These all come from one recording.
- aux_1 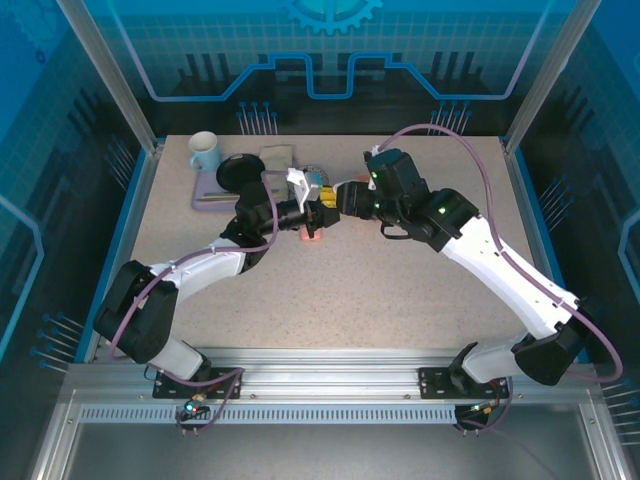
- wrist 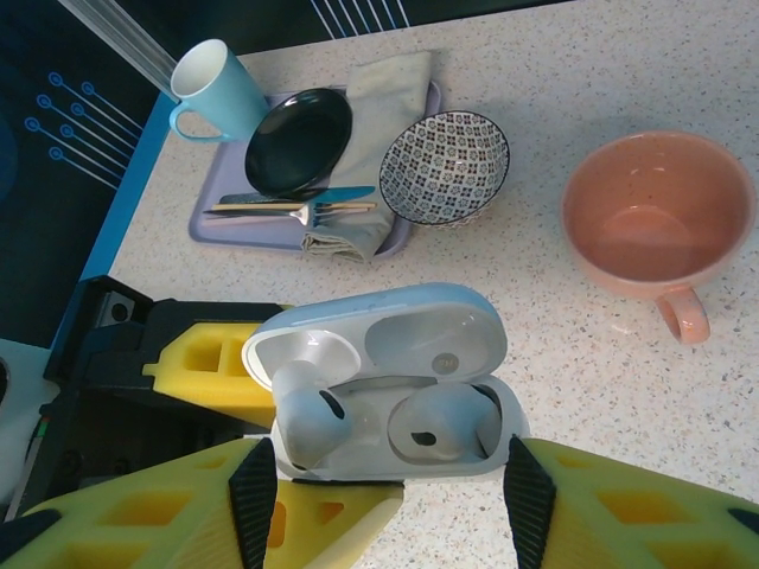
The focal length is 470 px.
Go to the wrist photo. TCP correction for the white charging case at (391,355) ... 1 millimeter to the right, then 12 millimeters up
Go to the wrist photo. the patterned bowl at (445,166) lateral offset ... 60 millimeters to the right
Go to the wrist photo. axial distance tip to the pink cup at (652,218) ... 293 millimeters
